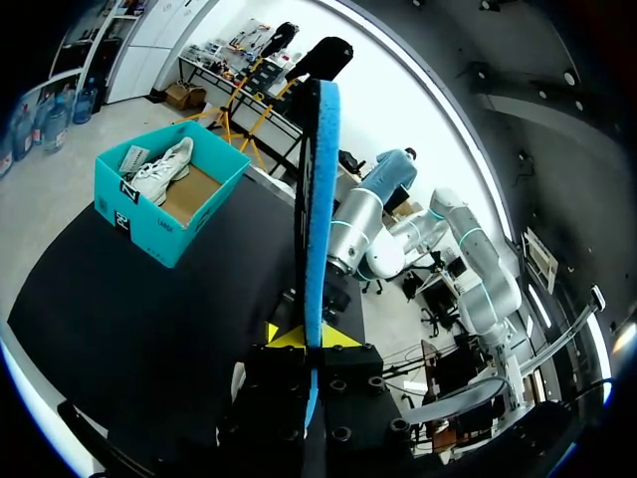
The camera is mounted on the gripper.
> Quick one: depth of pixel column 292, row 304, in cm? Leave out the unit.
39
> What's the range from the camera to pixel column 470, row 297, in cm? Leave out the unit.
42
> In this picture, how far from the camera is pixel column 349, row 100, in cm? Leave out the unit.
241
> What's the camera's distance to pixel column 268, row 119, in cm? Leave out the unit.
272
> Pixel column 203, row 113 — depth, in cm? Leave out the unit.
195
